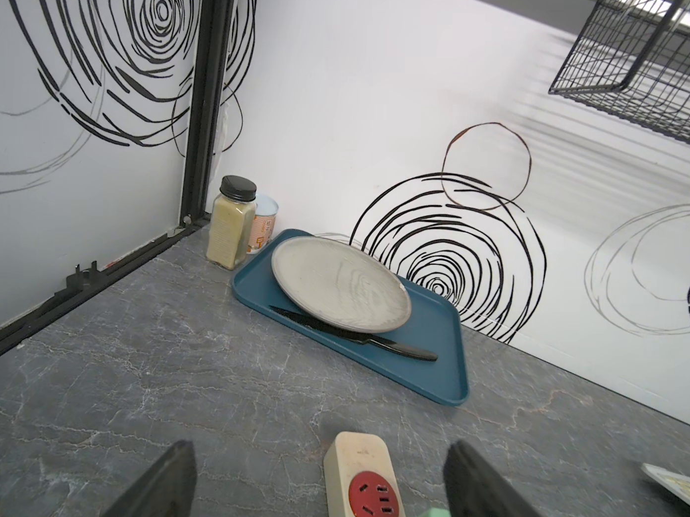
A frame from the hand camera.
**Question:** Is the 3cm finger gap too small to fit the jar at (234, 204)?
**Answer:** Yes.

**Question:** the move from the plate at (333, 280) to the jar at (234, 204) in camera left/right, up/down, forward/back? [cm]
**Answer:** Left: 12cm; up: 9cm; back: 8cm.

